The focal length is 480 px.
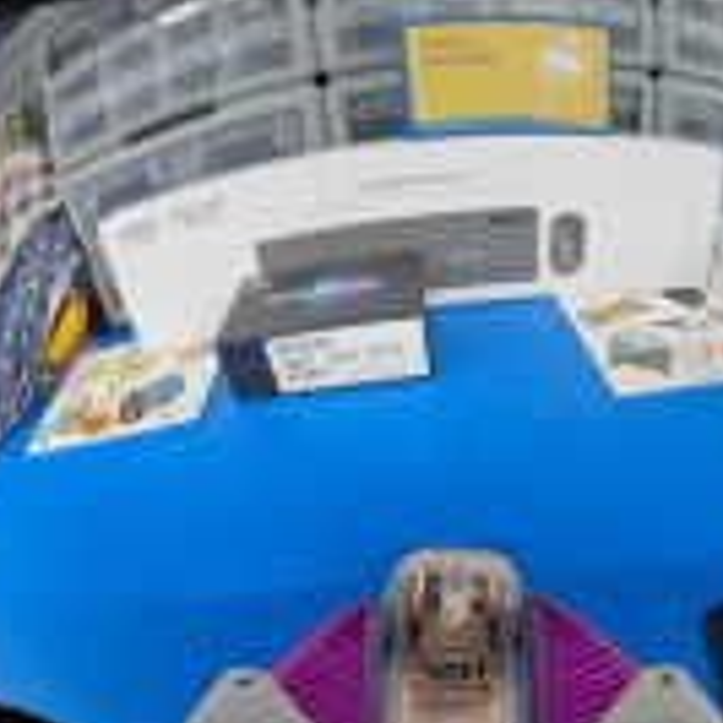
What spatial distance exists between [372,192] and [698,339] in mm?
276

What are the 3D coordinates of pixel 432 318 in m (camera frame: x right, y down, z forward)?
(0.057, -0.036, 0.386)

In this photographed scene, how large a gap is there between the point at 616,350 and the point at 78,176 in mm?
522

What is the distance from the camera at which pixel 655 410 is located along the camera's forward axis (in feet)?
0.845

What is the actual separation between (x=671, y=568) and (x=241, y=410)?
293 millimetres

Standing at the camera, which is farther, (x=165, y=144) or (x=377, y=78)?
(x=165, y=144)

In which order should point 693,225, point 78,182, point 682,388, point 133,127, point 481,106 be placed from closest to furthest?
point 682,388
point 481,106
point 693,225
point 133,127
point 78,182

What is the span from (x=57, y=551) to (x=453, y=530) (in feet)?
0.904

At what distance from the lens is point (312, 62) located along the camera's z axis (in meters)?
0.338

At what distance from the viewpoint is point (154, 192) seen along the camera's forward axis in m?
0.407

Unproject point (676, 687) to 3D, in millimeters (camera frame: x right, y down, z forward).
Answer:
(67, 72, 69)

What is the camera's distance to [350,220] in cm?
35.5

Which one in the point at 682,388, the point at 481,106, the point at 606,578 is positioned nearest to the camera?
the point at 606,578

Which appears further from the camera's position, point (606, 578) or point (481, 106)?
point (481, 106)

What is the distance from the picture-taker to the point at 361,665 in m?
0.103

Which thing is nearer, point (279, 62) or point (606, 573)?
point (606, 573)

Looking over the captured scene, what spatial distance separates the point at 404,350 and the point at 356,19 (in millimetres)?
280

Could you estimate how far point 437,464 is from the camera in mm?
262

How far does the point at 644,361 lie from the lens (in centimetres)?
29.5

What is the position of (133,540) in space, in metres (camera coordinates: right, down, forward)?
(-0.150, 0.106, 0.260)

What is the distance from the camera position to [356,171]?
333 mm

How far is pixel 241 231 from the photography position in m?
0.364
